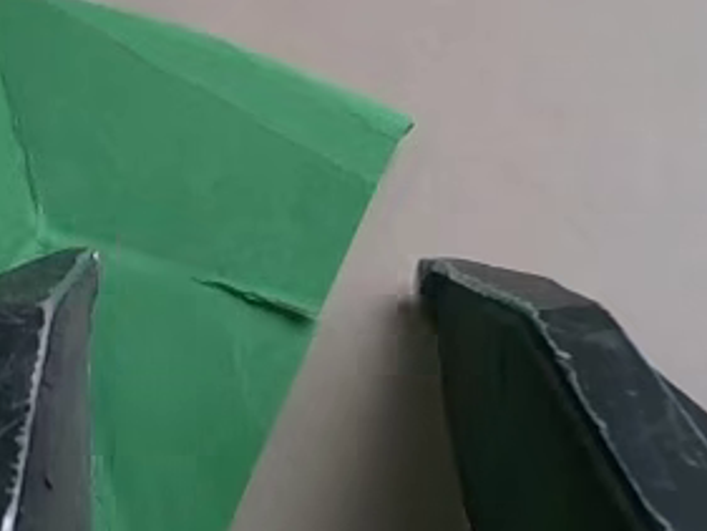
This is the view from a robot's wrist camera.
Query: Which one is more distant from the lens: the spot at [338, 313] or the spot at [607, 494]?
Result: The spot at [338, 313], I'd say.
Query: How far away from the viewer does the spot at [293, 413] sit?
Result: I'd say 10.7 cm.
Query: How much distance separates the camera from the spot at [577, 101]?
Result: The spot at [577, 101] sits about 12.2 cm away.
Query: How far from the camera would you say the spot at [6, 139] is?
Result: Roughly 12.1 cm.
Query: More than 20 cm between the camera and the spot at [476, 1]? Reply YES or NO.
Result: NO
